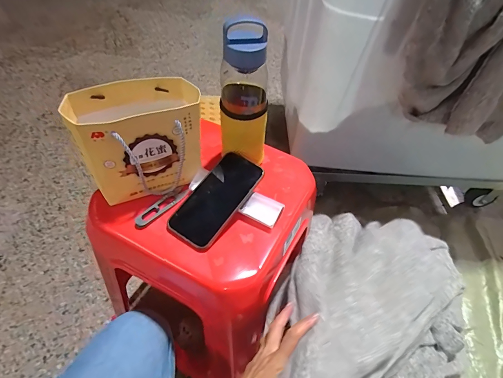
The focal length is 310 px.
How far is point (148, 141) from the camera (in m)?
0.417
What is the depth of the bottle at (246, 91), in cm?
47.6
